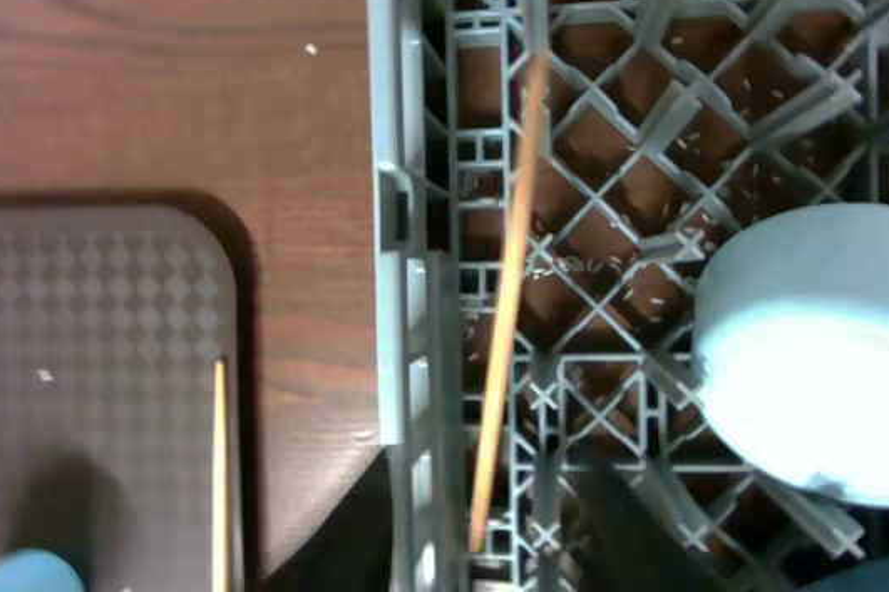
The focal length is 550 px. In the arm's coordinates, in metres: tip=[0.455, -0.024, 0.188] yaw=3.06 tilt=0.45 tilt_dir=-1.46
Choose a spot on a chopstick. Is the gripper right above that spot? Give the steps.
Chopstick: pixel (221, 417)
Going straight down, the gripper lands at: (528, 362)
Error right in the picture ≈ -0.175 m
Error up in the picture ≈ -0.037 m
Picture right, in the arm's axes = (cos(yaw), sin(yaw)) = (cos(3.06), sin(3.06)) = (-0.997, 0.082)
Picture up, in the arm's axes = (-sin(yaw), cos(yaw)) = (-0.082, -0.997)
Move = error right · picture right + error up · picture up = -0.175 · (-0.997, 0.082) + (-0.037) · (-0.082, -0.997) = (0.178, 0.023) m
New position = tip + move = (0.455, -0.024) + (0.178, 0.023) = (0.633, -0.001) m
Length of the move = √(0.178² + 0.023²) = 0.179 m
Lined up (within 0.02 m)? 0.179 ≥ 0.02, so no
